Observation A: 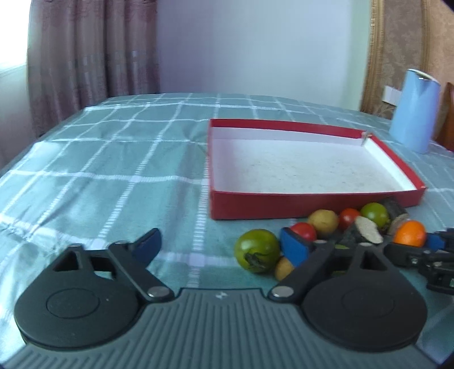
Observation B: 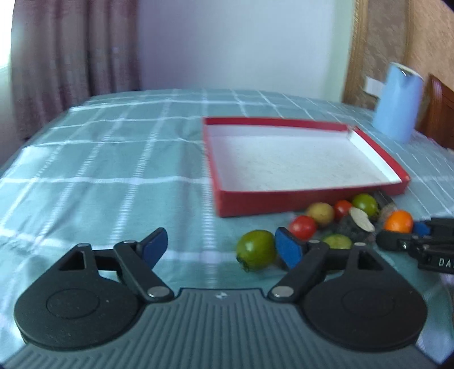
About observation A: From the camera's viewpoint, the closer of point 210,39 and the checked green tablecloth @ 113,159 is the checked green tablecloth @ 113,159.
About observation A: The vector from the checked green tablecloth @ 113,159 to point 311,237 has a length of 27.7 cm.
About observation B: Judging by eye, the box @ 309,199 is 21.3 cm from the camera.
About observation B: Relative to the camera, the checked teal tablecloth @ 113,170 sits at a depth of 26.4 cm.
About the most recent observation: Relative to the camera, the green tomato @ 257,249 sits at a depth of 15.7 cm.
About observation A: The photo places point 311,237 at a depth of 16.5 cm.
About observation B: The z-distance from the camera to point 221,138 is 35.3 cm.
